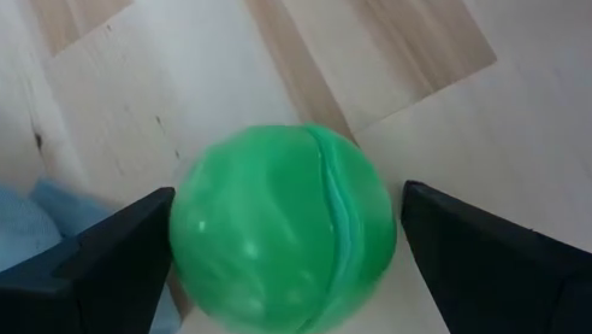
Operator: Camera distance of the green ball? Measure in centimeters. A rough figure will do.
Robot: That's 8 centimetres.
